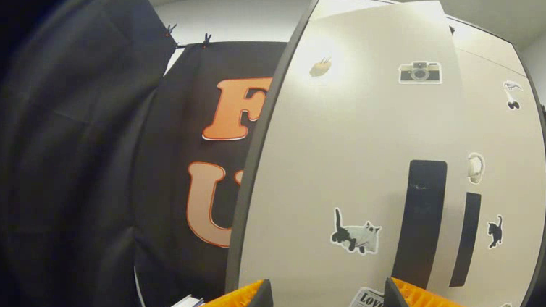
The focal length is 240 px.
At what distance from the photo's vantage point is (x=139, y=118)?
0.773 metres

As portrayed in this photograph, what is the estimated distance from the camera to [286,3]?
1128mm

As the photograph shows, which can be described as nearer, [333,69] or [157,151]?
[333,69]

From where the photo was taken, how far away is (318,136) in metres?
0.289

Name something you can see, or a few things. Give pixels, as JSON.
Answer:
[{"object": "door handle", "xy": [419, 220]}]

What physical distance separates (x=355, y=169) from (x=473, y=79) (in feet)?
1.012

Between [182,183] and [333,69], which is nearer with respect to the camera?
[333,69]

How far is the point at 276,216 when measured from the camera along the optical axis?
27.3cm

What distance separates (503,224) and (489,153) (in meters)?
0.130

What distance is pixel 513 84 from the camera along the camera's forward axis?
0.253 m

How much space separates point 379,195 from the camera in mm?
235

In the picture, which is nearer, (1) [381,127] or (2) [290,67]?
(1) [381,127]

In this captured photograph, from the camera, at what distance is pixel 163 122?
82.9 cm

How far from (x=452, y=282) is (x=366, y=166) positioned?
0.678 feet

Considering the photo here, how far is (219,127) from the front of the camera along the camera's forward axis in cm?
81.7

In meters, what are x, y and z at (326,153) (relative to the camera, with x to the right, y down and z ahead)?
(0.065, 0.000, 0.278)

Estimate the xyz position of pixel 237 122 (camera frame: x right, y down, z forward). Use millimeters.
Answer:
(-131, -127, 813)

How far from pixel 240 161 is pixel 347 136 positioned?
1.722 ft
